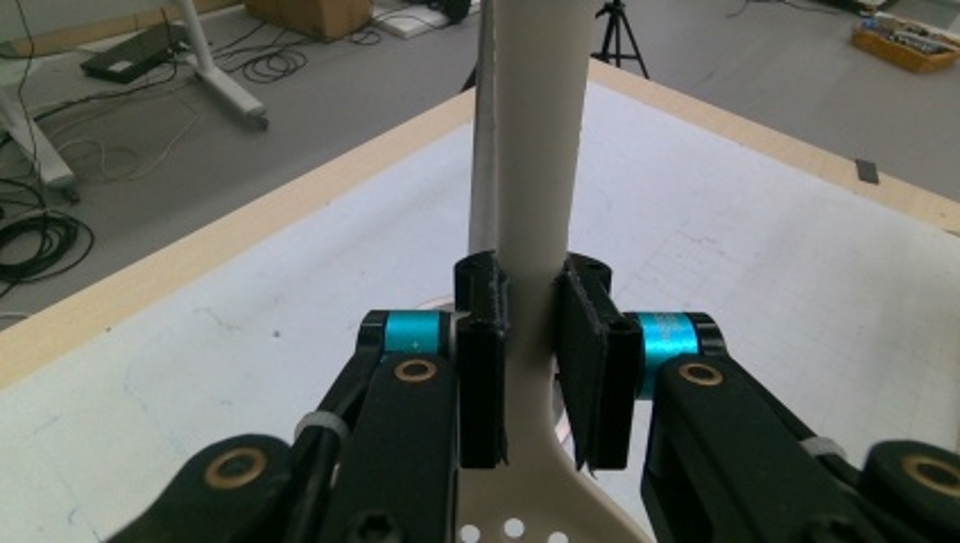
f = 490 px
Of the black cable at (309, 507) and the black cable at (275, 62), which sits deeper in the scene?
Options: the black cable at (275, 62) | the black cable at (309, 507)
the black cable at (275, 62)
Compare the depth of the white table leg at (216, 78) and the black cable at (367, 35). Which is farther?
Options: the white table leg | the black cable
the black cable
